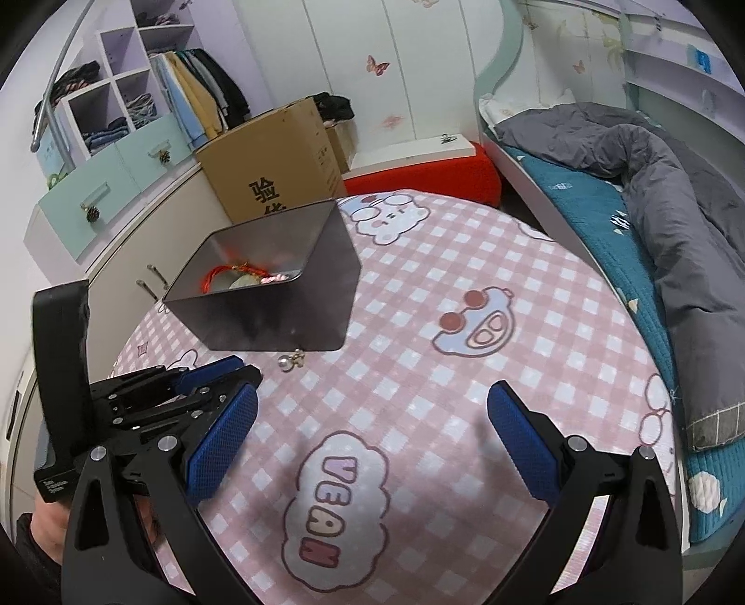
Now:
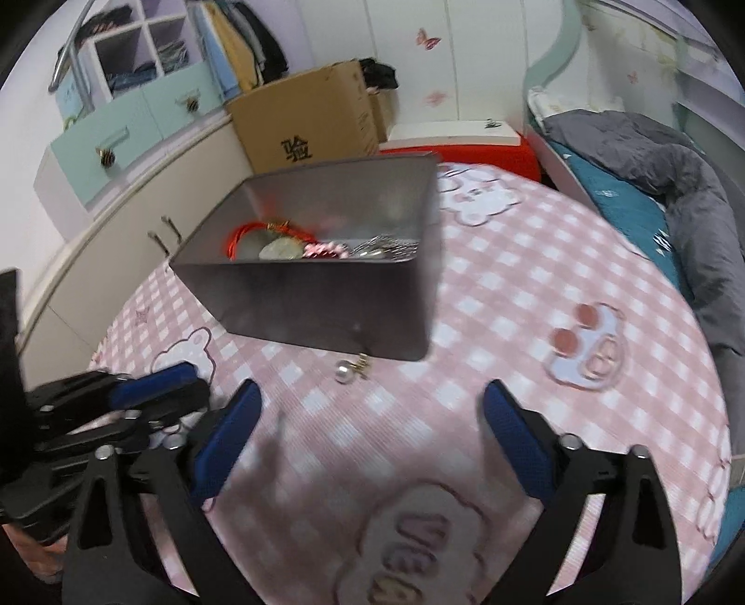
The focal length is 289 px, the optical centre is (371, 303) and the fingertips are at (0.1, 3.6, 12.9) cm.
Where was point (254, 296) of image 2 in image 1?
[221, 317]
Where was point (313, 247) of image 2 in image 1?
[266, 279]
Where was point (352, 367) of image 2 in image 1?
[290, 359]
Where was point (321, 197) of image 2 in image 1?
[270, 240]
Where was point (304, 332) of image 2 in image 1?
[260, 341]
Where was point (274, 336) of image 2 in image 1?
[242, 347]
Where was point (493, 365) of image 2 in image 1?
[390, 346]
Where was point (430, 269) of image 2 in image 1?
[340, 284]
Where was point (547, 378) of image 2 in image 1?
[434, 351]
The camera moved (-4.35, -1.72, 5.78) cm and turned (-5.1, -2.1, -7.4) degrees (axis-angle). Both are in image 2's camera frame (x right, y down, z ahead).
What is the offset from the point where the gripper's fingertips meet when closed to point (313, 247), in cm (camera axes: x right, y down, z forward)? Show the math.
Same point in image 1: (266, 279)
Lens distortion: too large to triangulate
Depth by eye: about 20.6 cm
Right of the camera: about -4.3 cm
Down from the camera: about -4.1 cm
Offset = (right, down, depth) - fingertips = (-4.3, -4.1, 20.6) - (0.1, 3.6, 12.9) = (-4.4, -7.7, 7.7) cm
Between the fingers? no
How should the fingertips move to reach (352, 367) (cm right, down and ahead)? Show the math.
Same point in image 1: (290, 359)
Lens distortion: too large to triangulate
Depth by eye: about 14.3 cm
Right of the camera = (x - centre x) * depth / focal length = (352 - 371) * 14.3 / 289 = -0.9 cm
Down from the camera = (y - centre y) * depth / focal length = (367 - 303) * 14.3 / 289 = 3.2 cm
Offset = (right, down, depth) - fingertips = (-0.9, 3.2, 14.3) - (0.1, 3.6, 12.9) = (-1.0, -0.4, 1.4) cm
Between the fingers? maybe
